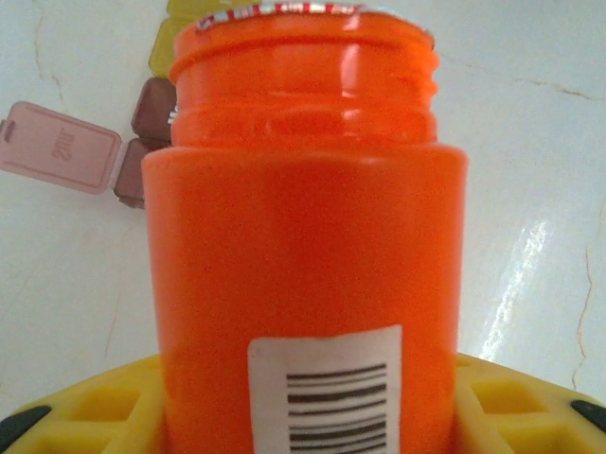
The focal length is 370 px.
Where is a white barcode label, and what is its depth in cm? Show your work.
Position in the image: (327, 394)
Endpoints: (250, 389), (401, 389)
Apparent size = 401 - 250 = 151 px
True size ≈ 2.3 cm
Distance from the camera = focal length * true size / apparent size = 370 * 2.3 / 151 = 5.6 cm
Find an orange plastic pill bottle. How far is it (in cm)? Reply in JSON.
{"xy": [304, 198], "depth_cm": 5.0}
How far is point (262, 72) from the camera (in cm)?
5.4
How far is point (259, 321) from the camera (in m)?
0.053
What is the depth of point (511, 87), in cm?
18.2
